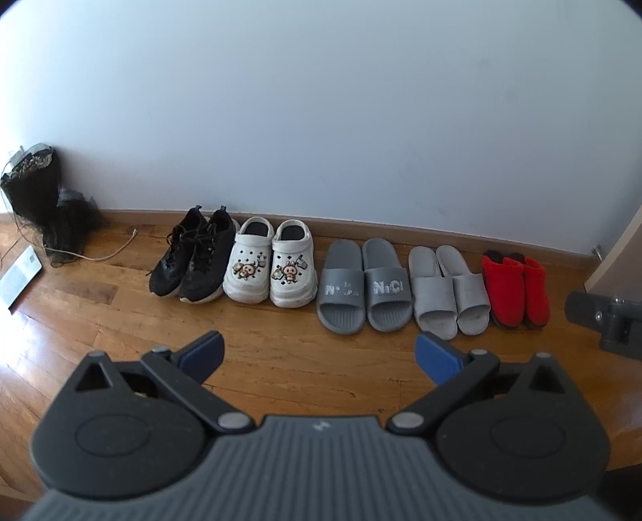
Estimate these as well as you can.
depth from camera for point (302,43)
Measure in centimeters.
42.2
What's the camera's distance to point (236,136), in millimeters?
584
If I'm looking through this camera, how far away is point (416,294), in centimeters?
62.2
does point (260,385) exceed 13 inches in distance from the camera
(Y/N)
Y.
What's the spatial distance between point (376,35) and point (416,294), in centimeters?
52.6
